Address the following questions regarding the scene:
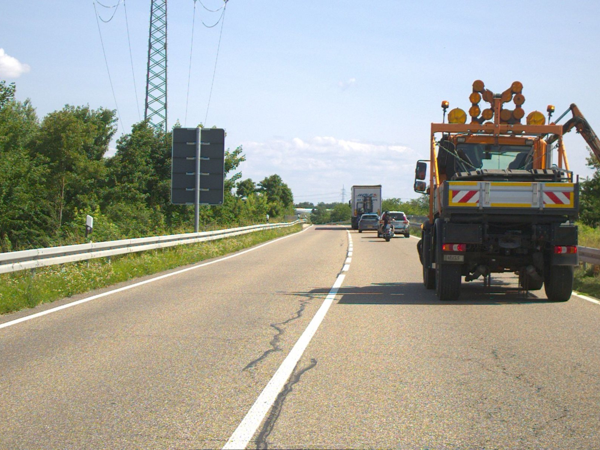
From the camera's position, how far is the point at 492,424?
922 cm

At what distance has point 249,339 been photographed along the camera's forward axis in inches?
592

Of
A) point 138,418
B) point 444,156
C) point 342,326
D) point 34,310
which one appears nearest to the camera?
point 138,418

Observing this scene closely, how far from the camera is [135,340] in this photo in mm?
14611

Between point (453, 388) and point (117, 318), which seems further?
point (117, 318)

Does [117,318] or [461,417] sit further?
[117,318]

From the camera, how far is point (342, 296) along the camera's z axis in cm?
2244

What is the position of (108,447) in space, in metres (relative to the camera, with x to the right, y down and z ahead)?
(-1.23, 1.42, 8.26)

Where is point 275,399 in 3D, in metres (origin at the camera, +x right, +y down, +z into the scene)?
(-0.20, 1.40, 10.33)

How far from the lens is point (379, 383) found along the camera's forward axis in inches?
444

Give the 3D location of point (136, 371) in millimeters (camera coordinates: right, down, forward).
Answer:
(-1519, 1350, 11928)

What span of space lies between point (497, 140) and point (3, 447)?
1647cm

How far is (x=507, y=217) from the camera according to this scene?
72.8 feet

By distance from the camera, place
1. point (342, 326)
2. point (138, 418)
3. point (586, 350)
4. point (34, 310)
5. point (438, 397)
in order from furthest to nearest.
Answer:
1. point (34, 310)
2. point (342, 326)
3. point (586, 350)
4. point (438, 397)
5. point (138, 418)

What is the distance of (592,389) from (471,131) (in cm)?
1205

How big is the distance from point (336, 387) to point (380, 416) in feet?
4.88

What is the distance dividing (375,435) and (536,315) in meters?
10.2

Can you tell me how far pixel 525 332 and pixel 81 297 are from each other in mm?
8032

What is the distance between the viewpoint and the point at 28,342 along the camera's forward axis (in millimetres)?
14234

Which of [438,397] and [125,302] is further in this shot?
[125,302]

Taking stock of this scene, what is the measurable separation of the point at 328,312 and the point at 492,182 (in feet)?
12.1

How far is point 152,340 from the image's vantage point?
14692 millimetres

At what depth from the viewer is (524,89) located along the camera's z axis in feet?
75.1
